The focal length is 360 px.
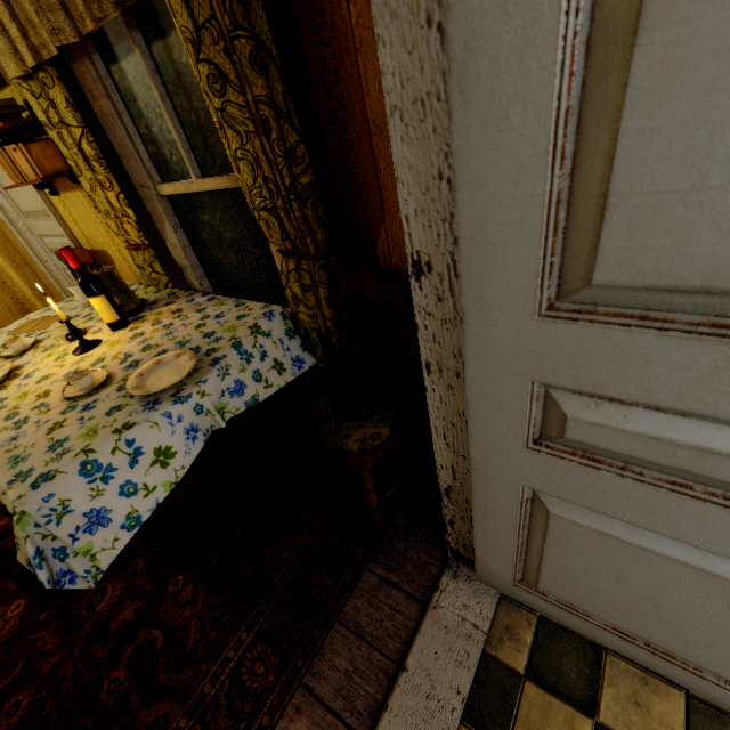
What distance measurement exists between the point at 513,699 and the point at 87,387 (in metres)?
2.03

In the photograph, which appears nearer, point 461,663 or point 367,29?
point 367,29

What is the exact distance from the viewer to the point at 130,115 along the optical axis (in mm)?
1958

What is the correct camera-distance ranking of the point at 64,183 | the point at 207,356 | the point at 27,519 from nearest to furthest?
1. the point at 27,519
2. the point at 207,356
3. the point at 64,183

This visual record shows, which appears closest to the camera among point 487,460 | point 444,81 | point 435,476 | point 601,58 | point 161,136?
point 601,58

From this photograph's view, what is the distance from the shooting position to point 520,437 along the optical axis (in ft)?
2.82

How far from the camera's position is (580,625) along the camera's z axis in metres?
1.25

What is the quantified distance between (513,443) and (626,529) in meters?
0.33

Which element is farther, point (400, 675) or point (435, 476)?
point (435, 476)

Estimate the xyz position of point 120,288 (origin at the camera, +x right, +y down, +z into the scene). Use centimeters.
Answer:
(-144, -45, 215)

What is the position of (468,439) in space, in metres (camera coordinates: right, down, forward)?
(0.27, 0.20, 0.97)

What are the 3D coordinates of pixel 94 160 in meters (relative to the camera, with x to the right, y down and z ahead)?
(-1.50, -1.13, 2.02)

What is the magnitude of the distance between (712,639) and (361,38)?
1910mm

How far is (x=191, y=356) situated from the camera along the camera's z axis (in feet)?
5.25

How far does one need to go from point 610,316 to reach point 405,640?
1400 millimetres

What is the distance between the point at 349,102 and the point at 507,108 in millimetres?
946

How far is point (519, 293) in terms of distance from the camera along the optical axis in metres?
0.65

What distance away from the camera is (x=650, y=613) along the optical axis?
0.99m

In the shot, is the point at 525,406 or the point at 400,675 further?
the point at 400,675

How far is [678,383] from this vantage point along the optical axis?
594 mm

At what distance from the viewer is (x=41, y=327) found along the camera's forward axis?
2373 millimetres

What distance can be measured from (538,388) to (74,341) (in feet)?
7.93

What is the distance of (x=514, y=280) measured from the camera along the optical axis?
0.64 metres
